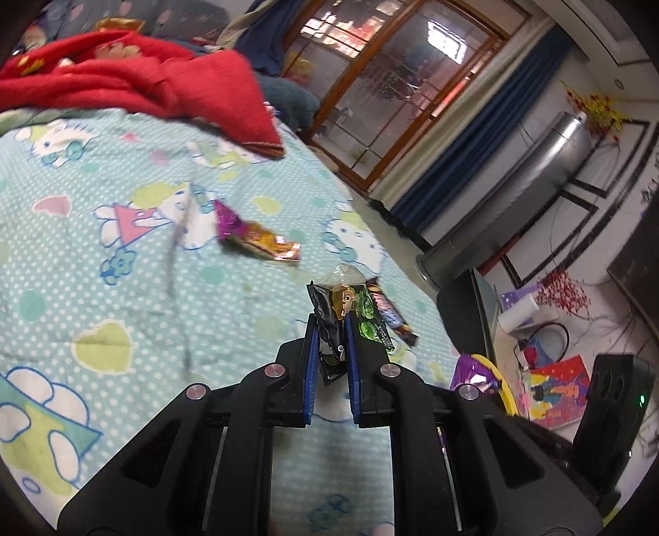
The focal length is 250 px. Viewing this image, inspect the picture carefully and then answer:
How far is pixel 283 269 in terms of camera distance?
20.3 cm

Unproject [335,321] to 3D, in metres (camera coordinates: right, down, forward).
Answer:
(0.003, 0.026, 0.112)

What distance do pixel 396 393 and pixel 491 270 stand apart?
202.5cm

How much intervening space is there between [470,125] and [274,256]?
1.94m

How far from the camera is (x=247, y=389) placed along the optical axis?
0.07 m

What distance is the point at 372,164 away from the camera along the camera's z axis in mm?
2201

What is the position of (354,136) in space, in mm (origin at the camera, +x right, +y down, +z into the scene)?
(237, -1178, 2158)

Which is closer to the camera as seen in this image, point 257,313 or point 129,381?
point 129,381

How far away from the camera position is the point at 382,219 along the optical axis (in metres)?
2.09

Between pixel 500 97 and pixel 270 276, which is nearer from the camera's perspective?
pixel 270 276

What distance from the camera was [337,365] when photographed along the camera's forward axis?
4.47 inches

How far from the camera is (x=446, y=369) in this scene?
0.789 ft

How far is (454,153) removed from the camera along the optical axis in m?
1.60

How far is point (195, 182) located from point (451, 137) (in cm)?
189.5

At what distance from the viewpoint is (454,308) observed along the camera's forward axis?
1116 mm

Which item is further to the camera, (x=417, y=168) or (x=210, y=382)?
(x=417, y=168)

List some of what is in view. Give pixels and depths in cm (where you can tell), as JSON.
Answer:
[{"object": "red blanket", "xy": [144, 82]}, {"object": "grey cylinder heater", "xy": [514, 193], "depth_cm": 134.0}, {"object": "light blue cartoon sheet", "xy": [123, 268], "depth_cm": 11.2}, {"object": "dark speaker", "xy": [610, 412]}]

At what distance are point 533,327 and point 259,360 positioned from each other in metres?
1.33
